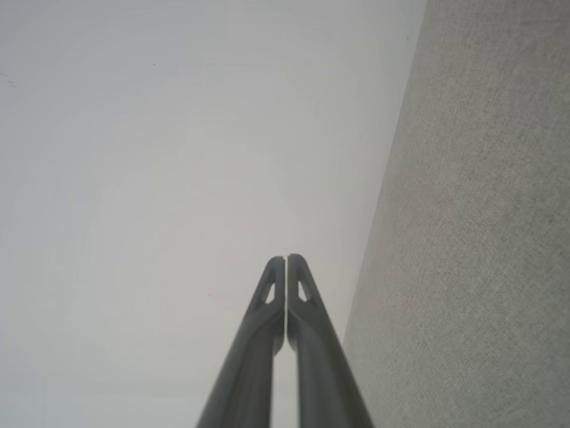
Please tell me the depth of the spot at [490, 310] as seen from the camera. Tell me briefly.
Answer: Looks like 7.1 in.
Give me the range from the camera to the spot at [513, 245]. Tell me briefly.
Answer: 6.5 in from the camera.
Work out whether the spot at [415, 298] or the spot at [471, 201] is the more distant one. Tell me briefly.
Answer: That's the spot at [415, 298].
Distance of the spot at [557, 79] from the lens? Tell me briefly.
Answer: I'd say 5.5 in.
